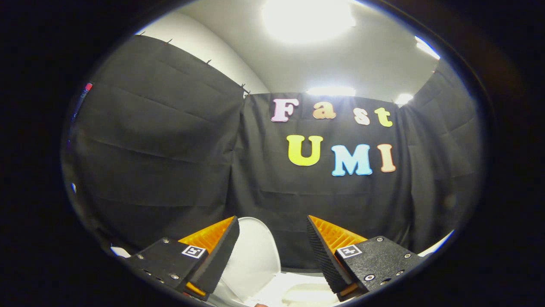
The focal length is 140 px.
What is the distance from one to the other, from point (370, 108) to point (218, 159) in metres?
1.689

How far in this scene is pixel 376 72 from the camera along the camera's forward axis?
1917 mm

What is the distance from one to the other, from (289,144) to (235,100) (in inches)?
33.71

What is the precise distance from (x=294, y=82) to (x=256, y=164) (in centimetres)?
297.4

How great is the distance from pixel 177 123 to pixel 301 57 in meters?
2.806

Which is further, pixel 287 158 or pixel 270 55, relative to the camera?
pixel 270 55

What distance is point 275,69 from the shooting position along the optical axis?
274.1cm

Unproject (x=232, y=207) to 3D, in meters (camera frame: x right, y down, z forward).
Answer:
(-0.358, 0.535, 1.115)

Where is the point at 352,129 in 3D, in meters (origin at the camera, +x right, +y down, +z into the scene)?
(0.779, -0.273, 1.200)

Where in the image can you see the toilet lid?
(254, 256)

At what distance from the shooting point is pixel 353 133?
1183mm

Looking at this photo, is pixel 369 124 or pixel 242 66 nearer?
pixel 369 124

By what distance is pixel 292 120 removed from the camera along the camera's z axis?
4.633 ft

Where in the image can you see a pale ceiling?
(375, 54)

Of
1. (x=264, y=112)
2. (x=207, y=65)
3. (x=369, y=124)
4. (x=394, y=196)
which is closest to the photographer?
(x=394, y=196)

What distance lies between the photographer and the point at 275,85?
3.362m

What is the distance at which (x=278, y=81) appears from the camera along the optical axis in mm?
3190

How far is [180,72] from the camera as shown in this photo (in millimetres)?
751

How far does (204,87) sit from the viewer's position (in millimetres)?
1036
